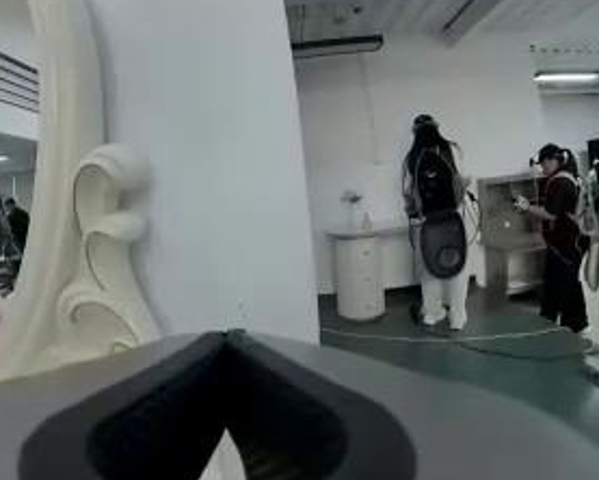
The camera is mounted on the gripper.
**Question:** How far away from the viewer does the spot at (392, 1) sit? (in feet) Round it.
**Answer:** 8

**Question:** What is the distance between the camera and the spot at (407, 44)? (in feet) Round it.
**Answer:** 10

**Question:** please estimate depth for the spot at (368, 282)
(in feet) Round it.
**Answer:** 9

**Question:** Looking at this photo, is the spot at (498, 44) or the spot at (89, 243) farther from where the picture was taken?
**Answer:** spot at (498, 44)

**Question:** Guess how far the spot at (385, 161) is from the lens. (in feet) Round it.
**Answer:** 10

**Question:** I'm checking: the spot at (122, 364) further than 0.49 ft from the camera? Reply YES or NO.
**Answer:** NO

